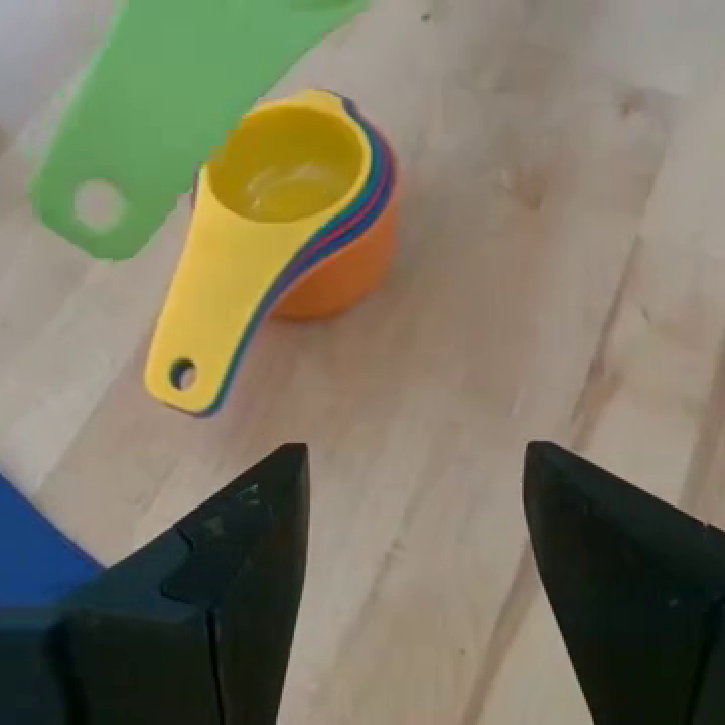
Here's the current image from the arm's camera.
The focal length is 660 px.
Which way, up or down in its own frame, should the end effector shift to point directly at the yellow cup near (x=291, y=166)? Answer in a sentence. For pointing at the yellow cup near (x=291, y=166), the required vertical shift in the gripper's own frame is up.
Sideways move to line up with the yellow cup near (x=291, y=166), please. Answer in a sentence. For the fingers to line up with the yellow cup near (x=291, y=166), the hand should shift 4.0 cm to the left.
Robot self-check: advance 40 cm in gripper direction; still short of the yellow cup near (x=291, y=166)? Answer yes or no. No
